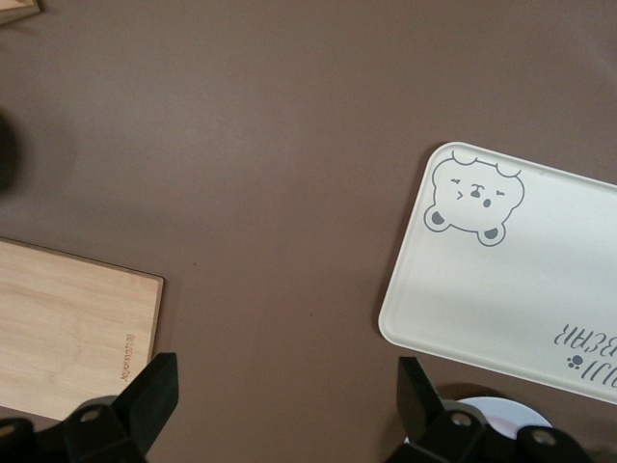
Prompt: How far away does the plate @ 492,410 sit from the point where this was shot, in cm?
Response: 47.8cm.

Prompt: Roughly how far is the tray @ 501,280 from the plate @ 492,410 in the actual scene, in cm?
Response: 16.9cm.

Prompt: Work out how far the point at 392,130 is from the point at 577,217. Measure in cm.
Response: 25.4cm.

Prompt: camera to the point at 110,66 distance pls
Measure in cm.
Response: 45.8cm.

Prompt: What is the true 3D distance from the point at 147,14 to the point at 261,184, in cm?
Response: 24.4cm.

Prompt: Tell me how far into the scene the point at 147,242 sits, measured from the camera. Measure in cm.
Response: 49.1cm.

